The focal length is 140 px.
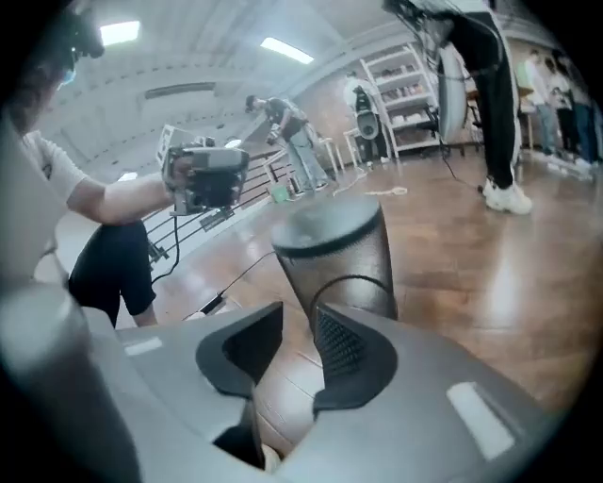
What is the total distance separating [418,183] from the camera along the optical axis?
84.2 centimetres

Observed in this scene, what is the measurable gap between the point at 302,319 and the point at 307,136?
6.305 feet

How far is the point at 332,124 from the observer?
2879 millimetres

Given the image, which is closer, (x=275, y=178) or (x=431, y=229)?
(x=431, y=229)

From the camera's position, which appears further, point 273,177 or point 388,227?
point 273,177

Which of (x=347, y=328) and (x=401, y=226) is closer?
(x=347, y=328)

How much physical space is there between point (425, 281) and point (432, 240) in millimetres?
198

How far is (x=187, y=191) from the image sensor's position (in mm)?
177

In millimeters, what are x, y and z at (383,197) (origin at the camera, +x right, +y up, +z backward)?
(548, 267, -858)

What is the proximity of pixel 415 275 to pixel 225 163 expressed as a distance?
0.49 metres

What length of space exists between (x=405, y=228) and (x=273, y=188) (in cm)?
204.6

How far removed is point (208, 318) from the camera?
0.214 ft

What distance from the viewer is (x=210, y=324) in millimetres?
61

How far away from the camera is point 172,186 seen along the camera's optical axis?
0.17 meters

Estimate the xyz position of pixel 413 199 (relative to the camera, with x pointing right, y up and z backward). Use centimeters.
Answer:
(64.7, 22.1, -69.1)

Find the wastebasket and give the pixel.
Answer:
(339,256)

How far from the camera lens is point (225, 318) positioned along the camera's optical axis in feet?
0.23

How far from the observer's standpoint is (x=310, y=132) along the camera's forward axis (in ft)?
5.11
